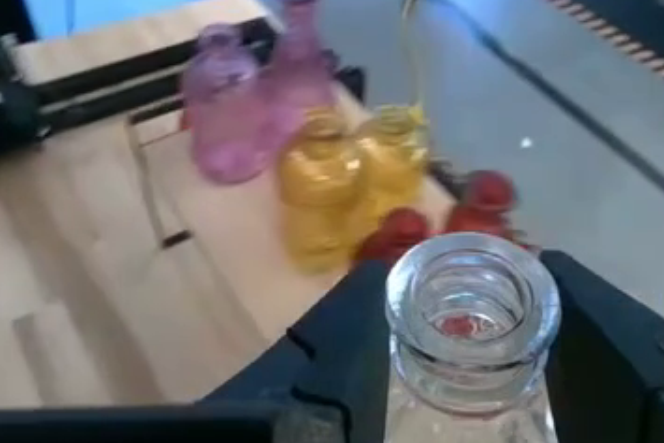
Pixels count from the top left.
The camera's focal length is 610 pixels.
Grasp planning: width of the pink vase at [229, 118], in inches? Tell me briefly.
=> I'd estimate 2.4 inches.
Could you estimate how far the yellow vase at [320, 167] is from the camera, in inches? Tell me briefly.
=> 15.6 inches, roughly.
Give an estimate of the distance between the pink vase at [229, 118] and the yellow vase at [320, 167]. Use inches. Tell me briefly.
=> It comes to 4.4 inches.
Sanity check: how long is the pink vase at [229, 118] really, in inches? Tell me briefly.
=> Probably 4.9 inches.
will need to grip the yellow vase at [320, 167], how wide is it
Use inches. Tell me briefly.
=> Best guess: 2.1 inches.
